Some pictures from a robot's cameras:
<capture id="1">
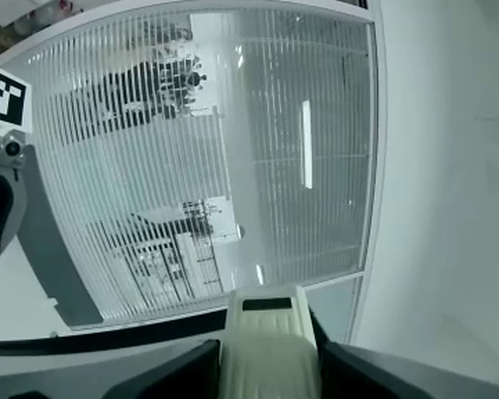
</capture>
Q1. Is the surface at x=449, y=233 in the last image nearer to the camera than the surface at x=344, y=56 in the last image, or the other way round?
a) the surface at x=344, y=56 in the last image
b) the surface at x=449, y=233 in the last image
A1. a)

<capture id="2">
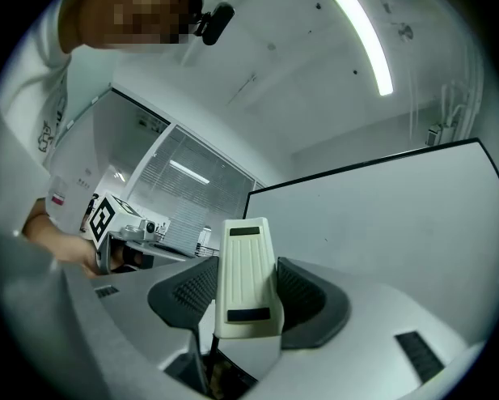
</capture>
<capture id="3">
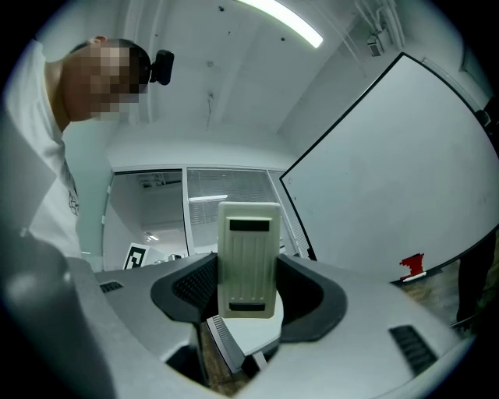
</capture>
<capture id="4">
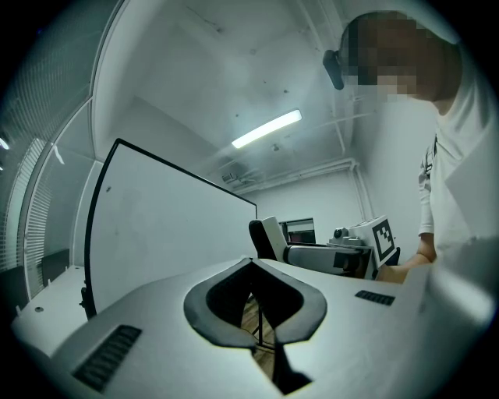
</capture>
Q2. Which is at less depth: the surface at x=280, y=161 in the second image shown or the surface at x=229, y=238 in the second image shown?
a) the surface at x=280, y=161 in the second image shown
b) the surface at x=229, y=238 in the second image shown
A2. b)

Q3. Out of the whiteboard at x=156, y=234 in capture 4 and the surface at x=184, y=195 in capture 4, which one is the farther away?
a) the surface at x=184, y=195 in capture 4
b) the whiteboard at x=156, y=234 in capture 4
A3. a)

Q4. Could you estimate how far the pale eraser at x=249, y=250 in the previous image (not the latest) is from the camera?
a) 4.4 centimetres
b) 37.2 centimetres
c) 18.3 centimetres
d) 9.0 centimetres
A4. d)

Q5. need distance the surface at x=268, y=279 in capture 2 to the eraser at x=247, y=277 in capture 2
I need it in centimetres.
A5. 1.7 centimetres

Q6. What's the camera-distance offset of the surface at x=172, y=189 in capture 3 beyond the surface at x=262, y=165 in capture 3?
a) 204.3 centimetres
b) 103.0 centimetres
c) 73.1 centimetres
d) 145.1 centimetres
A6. b)

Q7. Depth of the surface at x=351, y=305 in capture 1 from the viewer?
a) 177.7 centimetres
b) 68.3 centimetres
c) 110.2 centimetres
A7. c)

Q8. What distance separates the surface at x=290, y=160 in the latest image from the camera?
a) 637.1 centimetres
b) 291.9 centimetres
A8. b)

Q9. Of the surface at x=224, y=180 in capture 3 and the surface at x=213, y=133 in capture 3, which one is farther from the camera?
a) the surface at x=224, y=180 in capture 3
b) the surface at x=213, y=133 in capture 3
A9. b)

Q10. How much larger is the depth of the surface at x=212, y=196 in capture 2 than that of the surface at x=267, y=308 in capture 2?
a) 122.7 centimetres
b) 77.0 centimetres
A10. a)

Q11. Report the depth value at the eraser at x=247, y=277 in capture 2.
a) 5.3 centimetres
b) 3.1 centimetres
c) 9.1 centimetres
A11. c)

